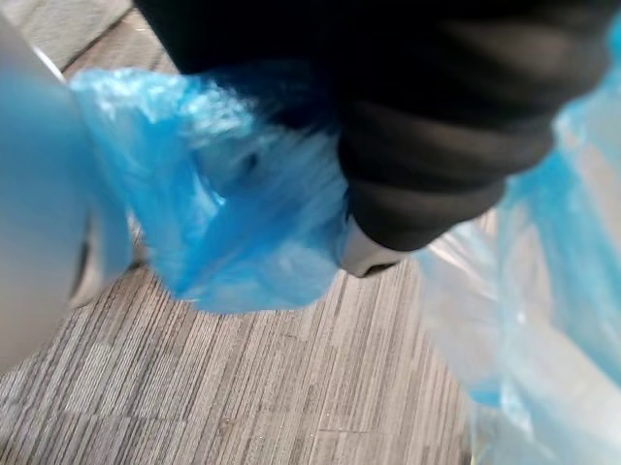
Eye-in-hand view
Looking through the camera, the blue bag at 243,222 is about 11 cm away.
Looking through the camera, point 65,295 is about 13 cm away.
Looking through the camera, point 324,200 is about 10 cm away.
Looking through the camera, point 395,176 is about 6 cm away.
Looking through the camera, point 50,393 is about 44 cm away.
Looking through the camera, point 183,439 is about 55 cm away.
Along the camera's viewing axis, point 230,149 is 9 cm out.
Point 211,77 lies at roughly 8 cm from the camera.
